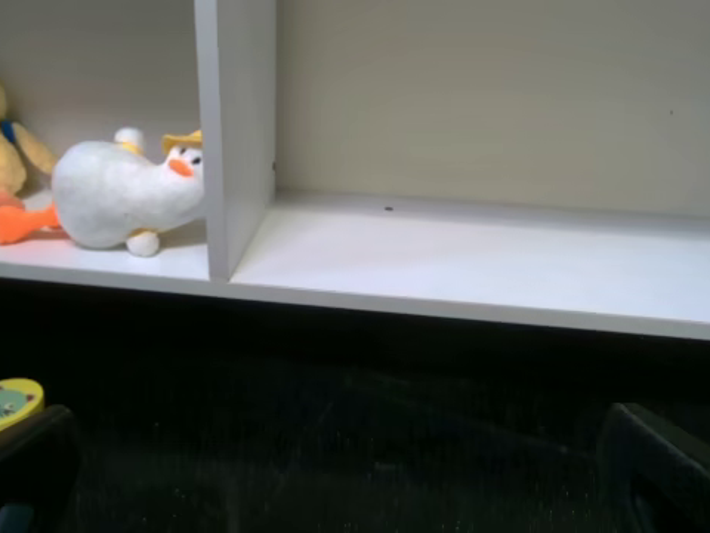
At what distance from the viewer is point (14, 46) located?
401 mm

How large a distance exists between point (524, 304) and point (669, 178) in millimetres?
278

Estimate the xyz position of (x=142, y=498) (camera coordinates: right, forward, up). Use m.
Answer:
(-0.121, 0.264, -0.132)

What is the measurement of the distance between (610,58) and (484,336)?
0.875ft

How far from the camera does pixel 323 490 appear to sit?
282 millimetres

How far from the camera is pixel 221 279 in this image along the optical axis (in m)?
0.314

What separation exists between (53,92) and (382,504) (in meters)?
0.438

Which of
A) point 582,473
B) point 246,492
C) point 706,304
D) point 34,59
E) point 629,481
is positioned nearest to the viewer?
point 629,481

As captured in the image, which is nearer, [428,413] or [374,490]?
[374,490]

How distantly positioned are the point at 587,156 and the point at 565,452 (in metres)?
0.285

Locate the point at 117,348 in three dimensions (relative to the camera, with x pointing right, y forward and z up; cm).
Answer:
(-19.4, 37.8, -6.7)

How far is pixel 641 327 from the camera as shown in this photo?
12.67 inches

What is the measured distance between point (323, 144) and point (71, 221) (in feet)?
0.794

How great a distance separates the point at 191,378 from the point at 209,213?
0.449 ft

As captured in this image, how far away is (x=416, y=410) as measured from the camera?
1.145ft

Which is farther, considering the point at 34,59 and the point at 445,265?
the point at 34,59

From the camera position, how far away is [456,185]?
49.5 cm

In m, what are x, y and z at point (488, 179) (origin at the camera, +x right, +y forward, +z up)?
(0.130, 0.491, 0.085)

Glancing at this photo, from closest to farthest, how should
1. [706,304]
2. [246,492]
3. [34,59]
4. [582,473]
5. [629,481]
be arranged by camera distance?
[629,481], [246,492], [582,473], [706,304], [34,59]

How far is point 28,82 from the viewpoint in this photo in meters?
0.414

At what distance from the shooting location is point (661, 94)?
458 mm

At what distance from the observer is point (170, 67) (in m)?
0.413

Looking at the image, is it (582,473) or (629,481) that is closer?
(629,481)
